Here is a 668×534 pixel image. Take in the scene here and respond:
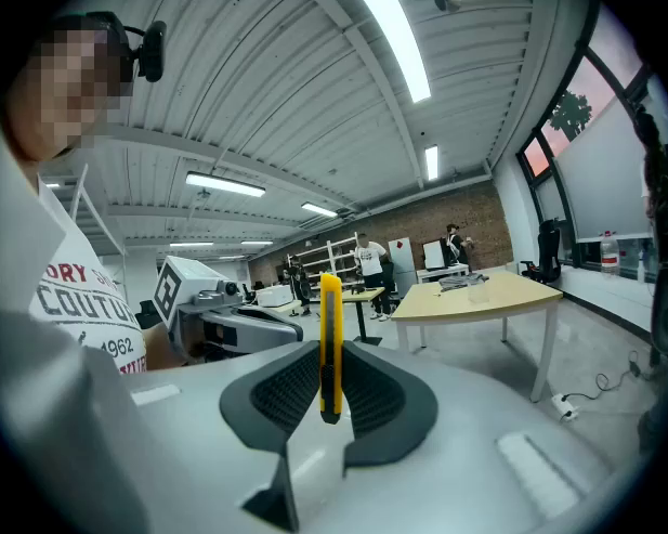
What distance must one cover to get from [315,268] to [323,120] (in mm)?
4405

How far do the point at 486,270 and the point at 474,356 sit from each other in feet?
11.162

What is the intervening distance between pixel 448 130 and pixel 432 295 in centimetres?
275.1

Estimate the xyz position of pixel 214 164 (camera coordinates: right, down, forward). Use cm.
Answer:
(-153.5, -132.1, 162.7)

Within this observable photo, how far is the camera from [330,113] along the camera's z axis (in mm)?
1538

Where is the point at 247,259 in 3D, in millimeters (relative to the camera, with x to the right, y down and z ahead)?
(-3439, -295, 6080)

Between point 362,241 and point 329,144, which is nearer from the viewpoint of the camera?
point 329,144

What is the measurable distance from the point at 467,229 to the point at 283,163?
4.508 metres

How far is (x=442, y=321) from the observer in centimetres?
81.4

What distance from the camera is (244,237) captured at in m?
5.265

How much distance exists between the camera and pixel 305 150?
214.2cm

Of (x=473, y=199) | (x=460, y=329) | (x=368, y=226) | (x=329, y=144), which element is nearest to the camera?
(x=460, y=329)

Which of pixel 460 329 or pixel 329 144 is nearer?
pixel 460 329

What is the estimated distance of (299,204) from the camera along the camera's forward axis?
4080 millimetres

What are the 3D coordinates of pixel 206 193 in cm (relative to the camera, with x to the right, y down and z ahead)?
(-193.4, -110.9, 198.8)

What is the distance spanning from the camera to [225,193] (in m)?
2.730

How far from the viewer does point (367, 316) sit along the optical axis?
10.931ft

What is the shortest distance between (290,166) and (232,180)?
1003 mm

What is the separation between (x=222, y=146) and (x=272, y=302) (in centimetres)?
222.8

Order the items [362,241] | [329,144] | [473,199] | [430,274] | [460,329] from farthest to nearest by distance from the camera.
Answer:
[473,199] > [362,241] > [430,274] > [329,144] > [460,329]

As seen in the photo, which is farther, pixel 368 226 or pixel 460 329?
pixel 368 226

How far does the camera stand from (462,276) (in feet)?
4.703

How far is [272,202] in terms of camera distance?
3.619 m
